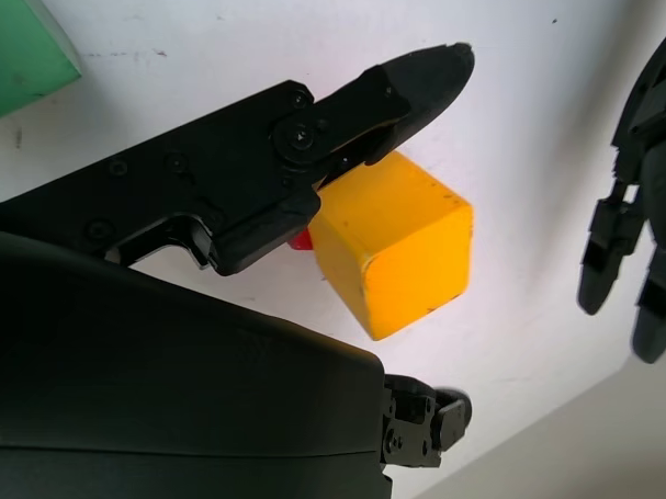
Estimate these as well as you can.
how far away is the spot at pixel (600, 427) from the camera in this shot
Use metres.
0.99 metres.

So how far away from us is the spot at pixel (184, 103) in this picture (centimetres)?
18 centimetres.

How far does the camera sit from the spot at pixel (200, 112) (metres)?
0.19 metres.

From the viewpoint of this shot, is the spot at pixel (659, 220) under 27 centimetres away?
Yep.

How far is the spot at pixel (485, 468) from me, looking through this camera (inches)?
32 inches.

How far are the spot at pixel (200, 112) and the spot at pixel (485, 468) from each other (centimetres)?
86 centimetres.

